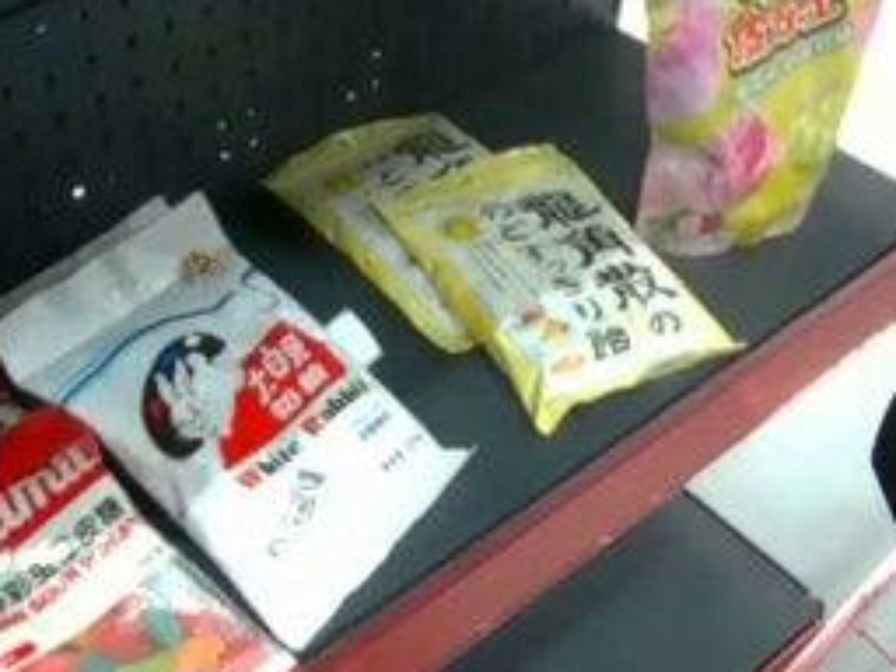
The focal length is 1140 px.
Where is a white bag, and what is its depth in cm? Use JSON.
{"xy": [166, 341], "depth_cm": 55.6}
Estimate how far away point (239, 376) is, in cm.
55.1
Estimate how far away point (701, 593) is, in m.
0.947
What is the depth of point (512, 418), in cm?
59.0
